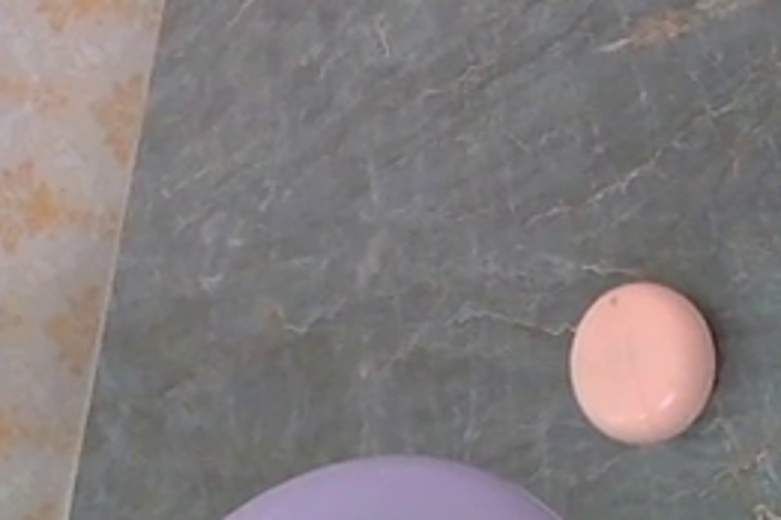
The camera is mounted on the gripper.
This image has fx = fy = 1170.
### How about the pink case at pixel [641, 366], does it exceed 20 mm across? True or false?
true

